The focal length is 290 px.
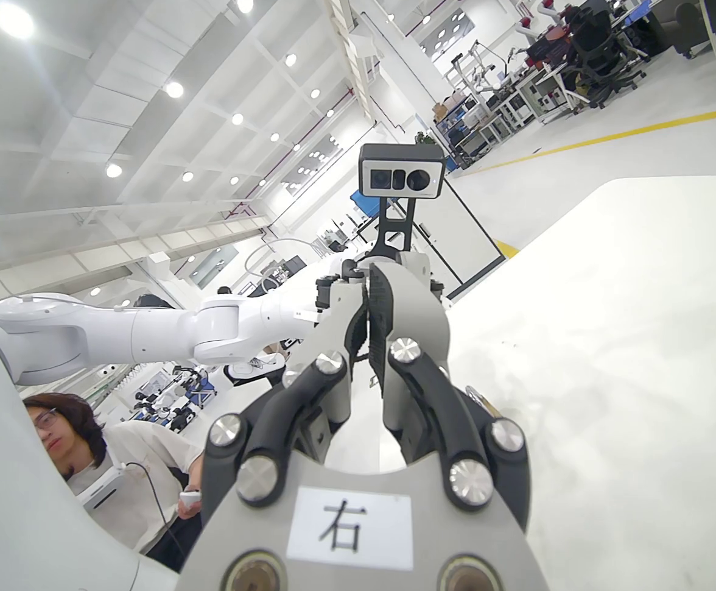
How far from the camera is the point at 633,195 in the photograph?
0.428m

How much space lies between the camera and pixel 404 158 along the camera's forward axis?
0.709 ft

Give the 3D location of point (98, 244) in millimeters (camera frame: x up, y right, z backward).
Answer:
(744, -3822, -3975)

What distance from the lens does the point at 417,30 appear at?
527.7 cm

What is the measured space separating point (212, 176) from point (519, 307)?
5698mm

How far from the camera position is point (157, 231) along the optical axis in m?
4.869

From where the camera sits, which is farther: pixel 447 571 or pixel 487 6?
pixel 487 6

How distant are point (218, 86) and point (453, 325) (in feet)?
14.518

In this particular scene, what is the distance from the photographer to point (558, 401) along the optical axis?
295mm

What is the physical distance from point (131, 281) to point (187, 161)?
2136 mm

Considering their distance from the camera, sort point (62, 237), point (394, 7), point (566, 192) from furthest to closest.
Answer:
point (394, 7)
point (62, 237)
point (566, 192)

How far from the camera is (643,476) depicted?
7.69 inches

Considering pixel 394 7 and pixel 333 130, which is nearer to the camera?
pixel 394 7

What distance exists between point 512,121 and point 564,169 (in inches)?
140.69

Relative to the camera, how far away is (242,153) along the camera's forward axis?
5.072 meters

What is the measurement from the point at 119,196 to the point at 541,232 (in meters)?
4.963

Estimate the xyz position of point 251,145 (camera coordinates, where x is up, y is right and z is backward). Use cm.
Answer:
(273.8, -191.3, -503.4)

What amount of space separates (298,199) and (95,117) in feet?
11.606

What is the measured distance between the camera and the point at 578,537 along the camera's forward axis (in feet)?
0.656

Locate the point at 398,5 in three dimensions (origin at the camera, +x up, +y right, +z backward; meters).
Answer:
(5.021, 0.722, -4.513)

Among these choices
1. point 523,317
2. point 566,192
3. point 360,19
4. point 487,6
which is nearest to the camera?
point 523,317

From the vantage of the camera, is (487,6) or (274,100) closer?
(274,100)

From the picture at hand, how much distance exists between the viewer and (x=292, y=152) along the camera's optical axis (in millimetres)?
5914
